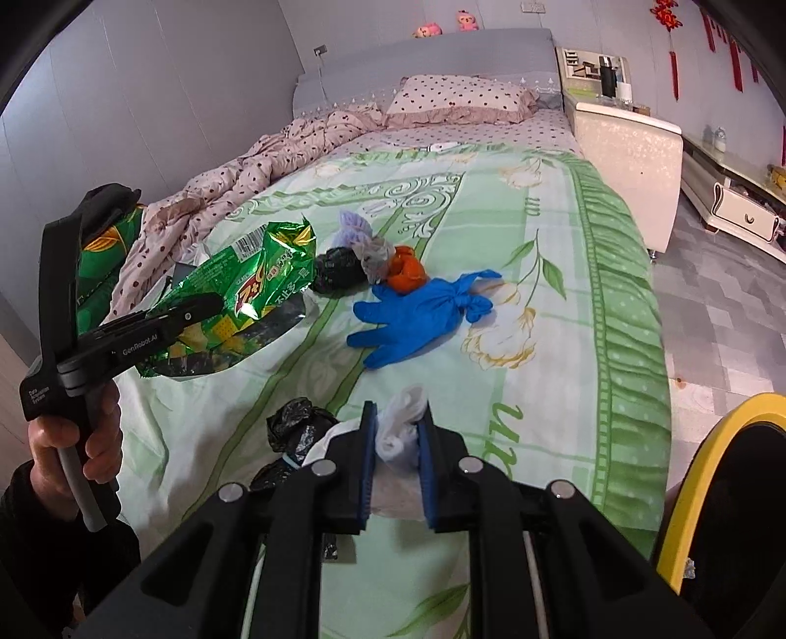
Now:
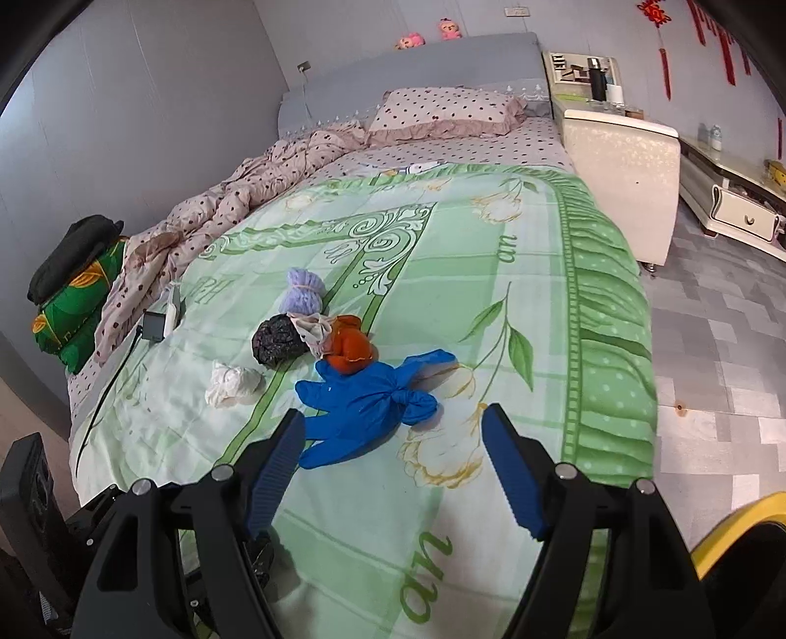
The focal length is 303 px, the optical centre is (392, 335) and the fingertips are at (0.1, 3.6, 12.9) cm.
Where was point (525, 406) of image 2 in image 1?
[562, 310]
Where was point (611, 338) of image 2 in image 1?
[622, 273]
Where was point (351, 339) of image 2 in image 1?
[411, 263]
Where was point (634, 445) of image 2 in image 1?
[650, 348]
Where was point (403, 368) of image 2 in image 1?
[460, 281]
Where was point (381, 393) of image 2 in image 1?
[446, 297]
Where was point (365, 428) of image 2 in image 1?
[432, 326]
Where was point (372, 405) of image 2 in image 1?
[438, 306]
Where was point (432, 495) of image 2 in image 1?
[497, 375]
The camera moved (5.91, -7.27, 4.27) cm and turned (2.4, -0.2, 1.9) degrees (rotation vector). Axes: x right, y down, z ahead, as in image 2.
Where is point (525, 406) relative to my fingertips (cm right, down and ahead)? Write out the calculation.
Match in image 1: (562, 310)
Lens distortion: too large to triangulate
Depth: about 21.1 cm
Right of the camera: about 10.2 cm
Down from the camera: about 5.5 cm
Offset = (right, down, depth) - fingertips = (10.2, 5.5, 21.1) - (0.1, 3.6, 12.9) = (10.1, 1.9, 8.2) cm
Between the fingers? no
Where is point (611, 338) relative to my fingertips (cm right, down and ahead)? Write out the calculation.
Match in image 1: (622, 273)
Lens distortion: too large to triangulate
Depth: about 22.8 cm
Right of the camera: about 20.4 cm
Down from the camera: about 0.3 cm
Offset = (right, down, depth) - fingertips = (20.4, 0.3, 22.8) - (0.1, 3.6, 12.9) = (20.3, -3.3, 9.9) cm
Between the fingers? no
